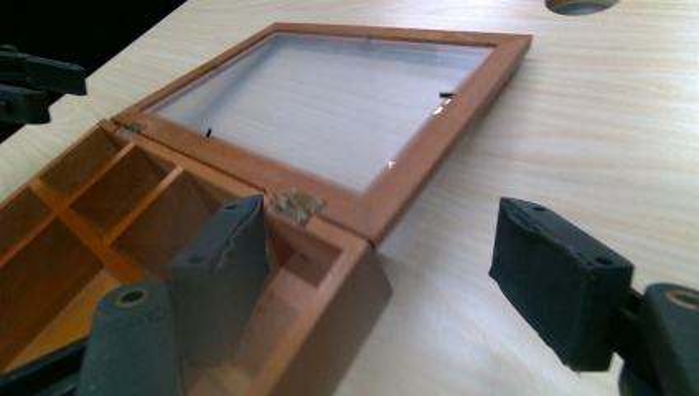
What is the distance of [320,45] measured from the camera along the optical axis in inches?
13.89

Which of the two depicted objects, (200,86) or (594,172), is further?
(200,86)

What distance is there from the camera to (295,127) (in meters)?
0.285

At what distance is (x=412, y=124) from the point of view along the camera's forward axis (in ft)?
0.813

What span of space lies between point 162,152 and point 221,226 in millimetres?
171

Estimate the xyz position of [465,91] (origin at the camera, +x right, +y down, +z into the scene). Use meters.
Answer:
(0.070, -0.063, 0.214)

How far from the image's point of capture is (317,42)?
14.16 inches

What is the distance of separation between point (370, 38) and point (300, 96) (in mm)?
89

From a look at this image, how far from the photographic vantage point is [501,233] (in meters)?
0.094

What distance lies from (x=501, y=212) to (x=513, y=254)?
12 millimetres

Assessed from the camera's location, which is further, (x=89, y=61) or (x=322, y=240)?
(x=89, y=61)

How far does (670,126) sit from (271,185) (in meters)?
0.213

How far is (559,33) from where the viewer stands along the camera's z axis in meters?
0.259

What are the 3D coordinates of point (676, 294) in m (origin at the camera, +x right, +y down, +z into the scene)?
(0.057, 0.017, 0.062)

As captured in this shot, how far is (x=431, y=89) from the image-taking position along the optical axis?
0.264 m

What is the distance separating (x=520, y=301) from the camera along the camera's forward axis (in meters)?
0.089

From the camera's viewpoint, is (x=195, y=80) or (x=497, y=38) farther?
(x=195, y=80)

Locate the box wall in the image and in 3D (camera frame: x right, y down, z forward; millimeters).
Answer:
(330,297), at (-7, 37, 131)
